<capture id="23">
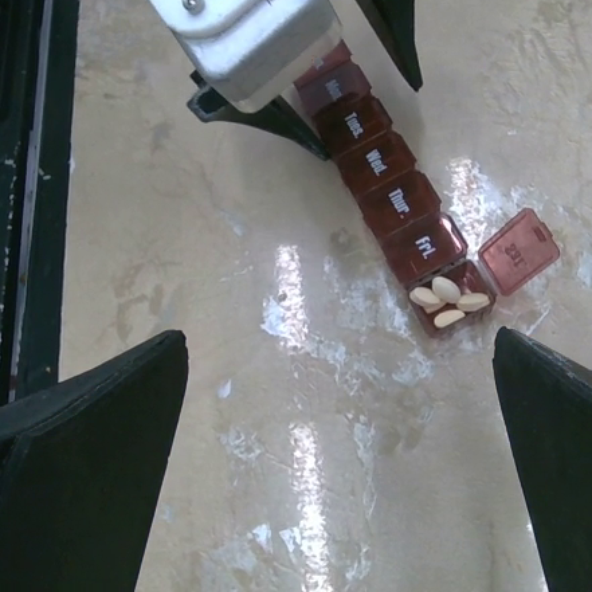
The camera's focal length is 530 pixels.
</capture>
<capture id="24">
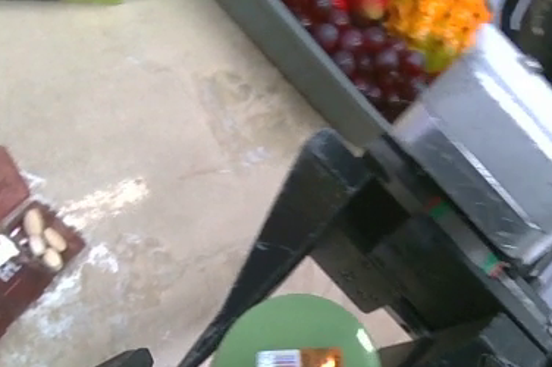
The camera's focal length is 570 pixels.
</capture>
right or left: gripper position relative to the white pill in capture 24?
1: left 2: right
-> 2
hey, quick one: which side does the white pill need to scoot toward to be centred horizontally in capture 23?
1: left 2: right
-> 1
